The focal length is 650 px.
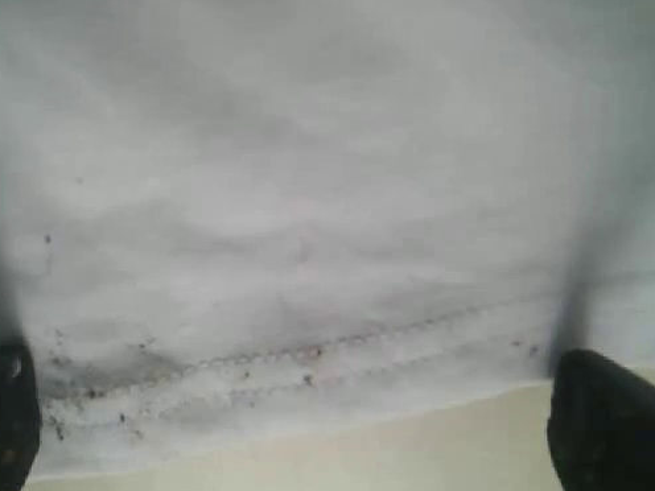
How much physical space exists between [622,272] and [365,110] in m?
0.058

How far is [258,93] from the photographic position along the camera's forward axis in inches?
3.87

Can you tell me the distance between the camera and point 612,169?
112 millimetres

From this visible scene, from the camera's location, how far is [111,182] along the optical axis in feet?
0.331

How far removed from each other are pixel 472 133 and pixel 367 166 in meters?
0.018

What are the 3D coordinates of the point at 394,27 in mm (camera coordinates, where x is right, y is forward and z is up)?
(10, 97, 33)

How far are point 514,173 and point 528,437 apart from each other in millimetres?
59

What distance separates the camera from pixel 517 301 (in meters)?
0.122

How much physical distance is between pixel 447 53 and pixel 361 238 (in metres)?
0.033

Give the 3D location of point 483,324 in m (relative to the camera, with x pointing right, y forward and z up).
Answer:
(0.029, 0.124, -0.015)

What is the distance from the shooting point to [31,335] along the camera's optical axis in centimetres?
11.3

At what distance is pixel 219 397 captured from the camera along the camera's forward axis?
0.123 meters

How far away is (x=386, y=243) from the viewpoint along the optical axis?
0.113 meters

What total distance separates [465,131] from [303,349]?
4.9 centimetres

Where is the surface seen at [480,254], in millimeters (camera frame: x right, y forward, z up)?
(27, 116, -1)

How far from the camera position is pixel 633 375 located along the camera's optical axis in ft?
0.357

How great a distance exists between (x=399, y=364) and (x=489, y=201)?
0.116 ft

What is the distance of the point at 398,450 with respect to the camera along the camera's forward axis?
0.448 feet
